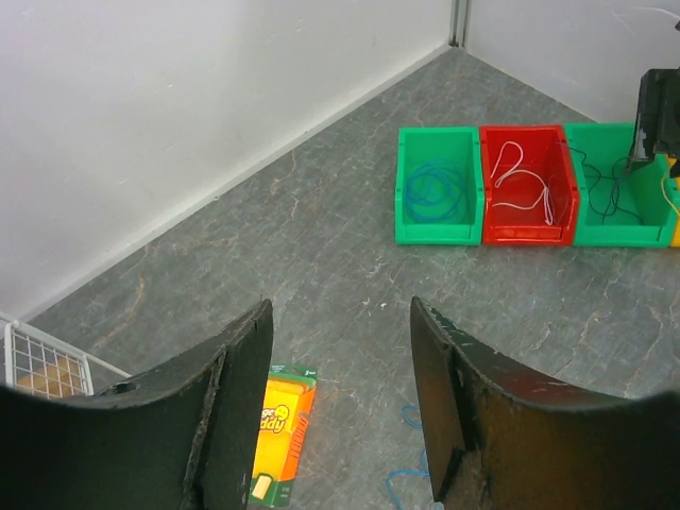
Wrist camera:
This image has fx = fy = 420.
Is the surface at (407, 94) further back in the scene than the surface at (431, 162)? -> yes
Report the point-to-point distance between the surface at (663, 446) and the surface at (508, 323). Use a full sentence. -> The surface at (508, 323) lies at a distance from the surface at (663, 446) of about 551 millimetres.
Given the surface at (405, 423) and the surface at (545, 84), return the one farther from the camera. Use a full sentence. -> Of the surface at (405, 423) and the surface at (545, 84), the more remote from the camera is the surface at (545, 84).
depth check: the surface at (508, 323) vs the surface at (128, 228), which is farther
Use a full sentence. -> Of the surface at (508, 323) and the surface at (128, 228), the one with the larger depth is the surface at (128, 228).
